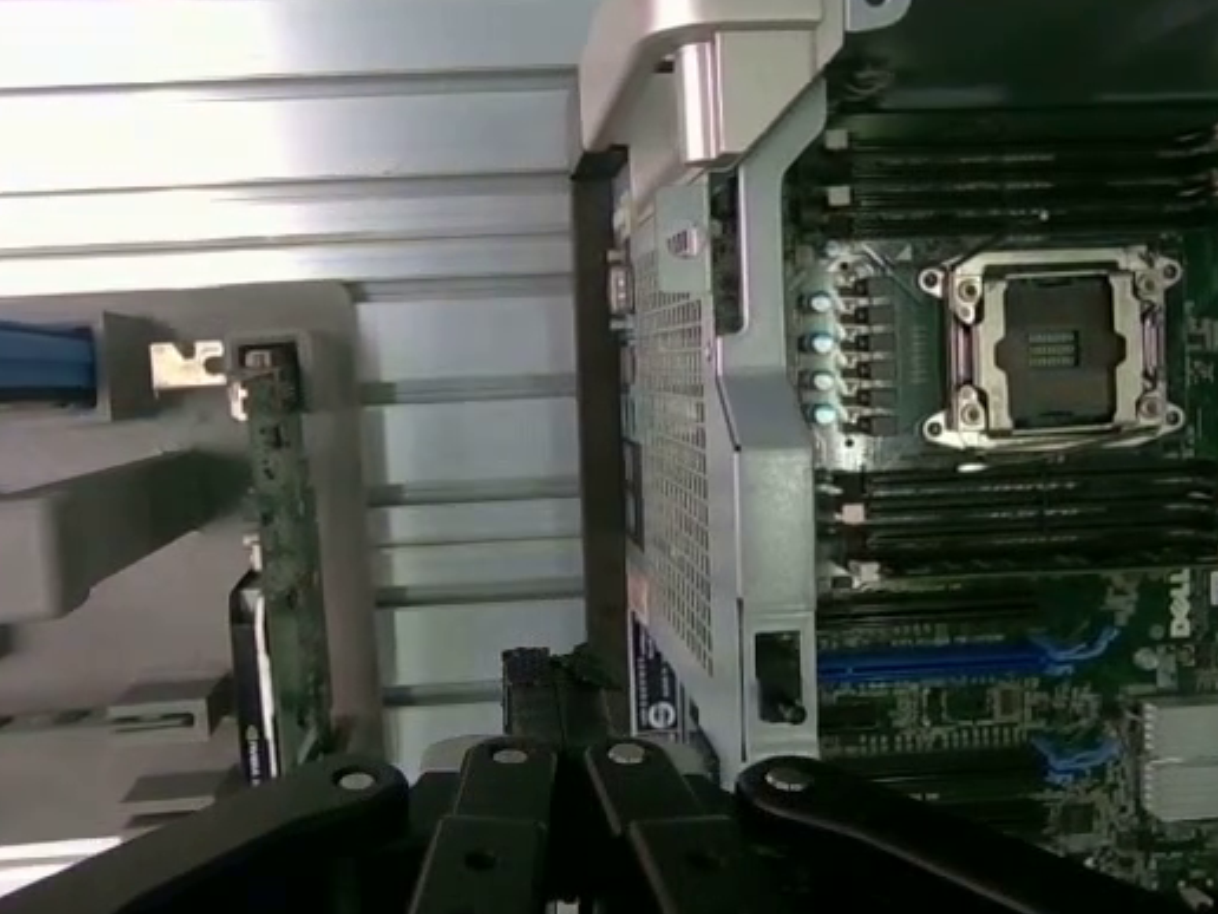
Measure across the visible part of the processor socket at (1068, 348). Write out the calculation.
True size ~ 8.3 cm
Endpoints: (949, 352), (1161, 346)
Apparent size = sqrt((1161 - 949)**2 + (352 - 346)**2) = 212 px
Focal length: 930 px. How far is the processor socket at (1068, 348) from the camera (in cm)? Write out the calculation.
Depth = focal length * true size / apparent size = 930 * 8.3 / 212 = 36.4 cm
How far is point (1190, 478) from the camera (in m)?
0.351
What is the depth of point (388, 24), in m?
0.358
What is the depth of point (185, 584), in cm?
35.6
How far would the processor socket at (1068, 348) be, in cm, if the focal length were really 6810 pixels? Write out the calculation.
Depth = focal length * true size / apparent size = 6810 * 8.3 / 212 = 266.6 cm
